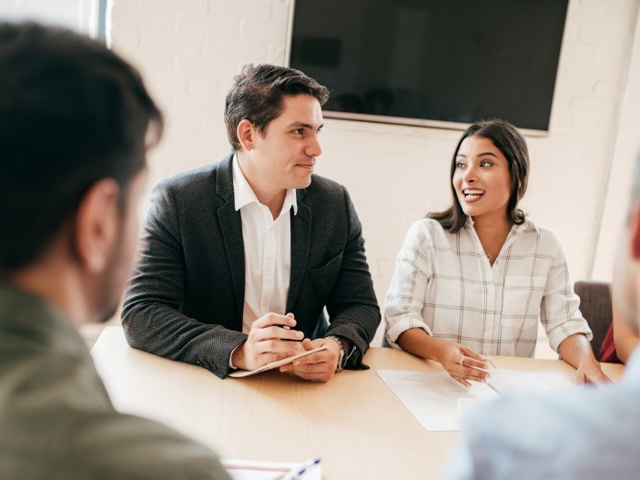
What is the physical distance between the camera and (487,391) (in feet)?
4.91

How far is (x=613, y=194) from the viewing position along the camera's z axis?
3.24 m

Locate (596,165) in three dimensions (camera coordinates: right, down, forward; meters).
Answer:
(1.38, -0.37, 3.22)

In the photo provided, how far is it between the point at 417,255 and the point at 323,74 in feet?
3.83

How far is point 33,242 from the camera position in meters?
0.59

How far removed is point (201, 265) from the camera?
1.78 metres

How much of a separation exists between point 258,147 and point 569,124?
187 centimetres

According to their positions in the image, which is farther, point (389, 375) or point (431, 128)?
point (431, 128)

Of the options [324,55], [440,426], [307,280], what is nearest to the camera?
[440,426]

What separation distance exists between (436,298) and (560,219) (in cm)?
151

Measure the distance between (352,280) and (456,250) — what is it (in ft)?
1.20

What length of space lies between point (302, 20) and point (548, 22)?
116 centimetres

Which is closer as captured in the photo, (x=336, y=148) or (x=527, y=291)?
(x=527, y=291)

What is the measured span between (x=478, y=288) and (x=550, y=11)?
1.64 m

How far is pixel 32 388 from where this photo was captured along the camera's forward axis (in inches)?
20.5

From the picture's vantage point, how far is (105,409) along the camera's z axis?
555 mm

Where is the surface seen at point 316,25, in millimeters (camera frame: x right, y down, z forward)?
(-17, -931, 2772)

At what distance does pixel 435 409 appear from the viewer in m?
1.35

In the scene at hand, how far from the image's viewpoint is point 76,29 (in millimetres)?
633

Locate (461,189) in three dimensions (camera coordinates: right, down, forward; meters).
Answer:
(0.45, -0.16, 2.06)

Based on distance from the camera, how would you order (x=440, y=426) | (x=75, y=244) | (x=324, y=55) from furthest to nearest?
(x=324, y=55) > (x=440, y=426) > (x=75, y=244)

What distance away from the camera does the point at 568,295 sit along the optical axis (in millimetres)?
2011

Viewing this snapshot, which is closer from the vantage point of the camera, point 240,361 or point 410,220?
point 240,361
